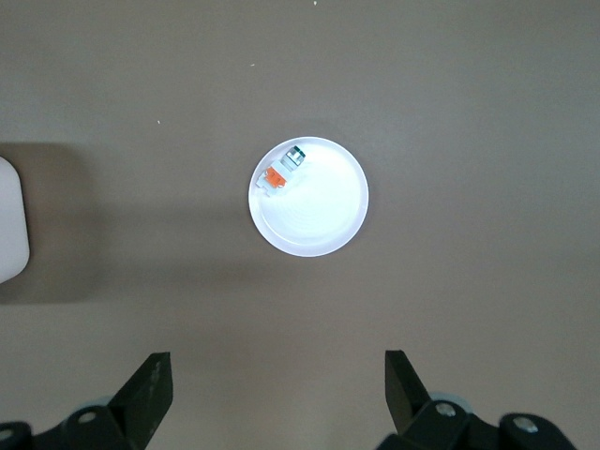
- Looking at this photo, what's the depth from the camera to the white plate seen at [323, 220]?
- about 580 mm
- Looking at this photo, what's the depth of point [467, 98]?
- about 558 mm
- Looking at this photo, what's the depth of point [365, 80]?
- about 552 mm
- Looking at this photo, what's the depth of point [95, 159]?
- about 561 mm
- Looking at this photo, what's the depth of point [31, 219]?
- about 572 mm
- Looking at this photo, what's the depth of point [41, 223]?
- about 574 mm
